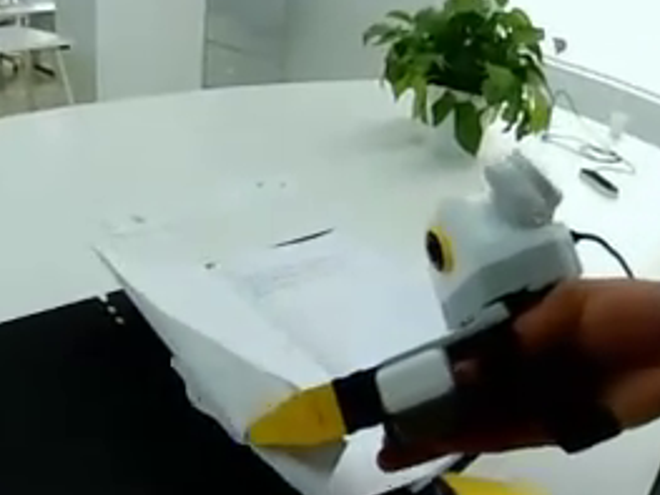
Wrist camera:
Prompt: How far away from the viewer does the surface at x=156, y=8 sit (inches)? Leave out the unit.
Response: 106.4

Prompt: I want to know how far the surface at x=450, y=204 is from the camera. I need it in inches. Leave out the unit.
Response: 10.9

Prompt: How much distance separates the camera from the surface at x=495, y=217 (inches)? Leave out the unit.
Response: 10.3

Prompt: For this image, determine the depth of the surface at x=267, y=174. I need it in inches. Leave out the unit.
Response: 31.5

